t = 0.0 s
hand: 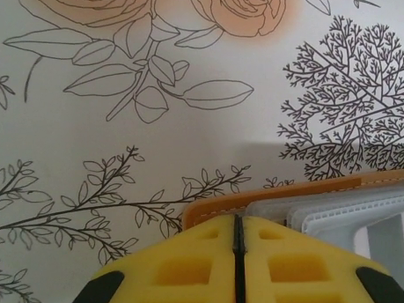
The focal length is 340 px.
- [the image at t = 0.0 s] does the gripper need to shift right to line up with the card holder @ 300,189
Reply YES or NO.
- YES
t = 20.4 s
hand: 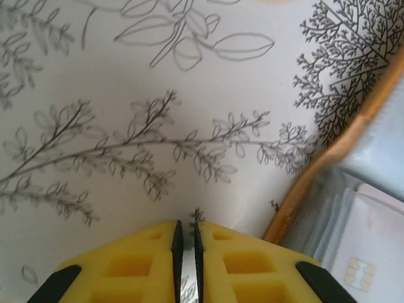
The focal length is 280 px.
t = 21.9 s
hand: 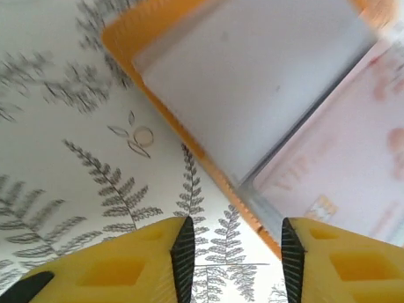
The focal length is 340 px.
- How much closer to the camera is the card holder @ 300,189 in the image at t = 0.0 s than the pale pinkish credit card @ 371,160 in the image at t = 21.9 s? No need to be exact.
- 31 mm
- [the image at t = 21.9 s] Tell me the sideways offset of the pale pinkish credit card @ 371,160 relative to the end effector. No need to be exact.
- 54 mm right
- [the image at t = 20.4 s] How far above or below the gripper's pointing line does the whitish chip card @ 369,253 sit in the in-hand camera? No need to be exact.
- 13 mm down
